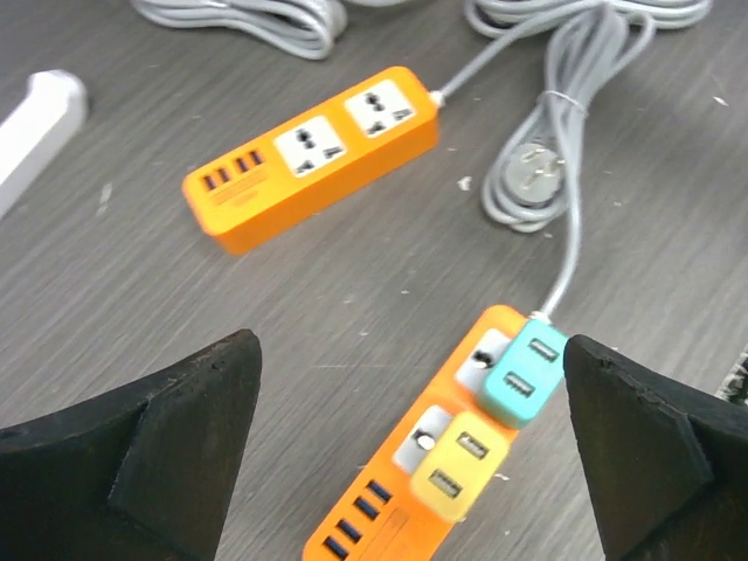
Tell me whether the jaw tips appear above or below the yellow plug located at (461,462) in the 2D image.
The jaw tips appear above the yellow plug located at (461,462) in the 2D image.
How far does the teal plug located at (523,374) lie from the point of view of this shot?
The estimated depth of the teal plug located at (523,374) from the camera is 0.206m.
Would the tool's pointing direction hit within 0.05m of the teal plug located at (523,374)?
no
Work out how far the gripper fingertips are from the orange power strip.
The gap between the jaw tips and the orange power strip is about 0.114m.
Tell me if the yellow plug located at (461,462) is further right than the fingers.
yes
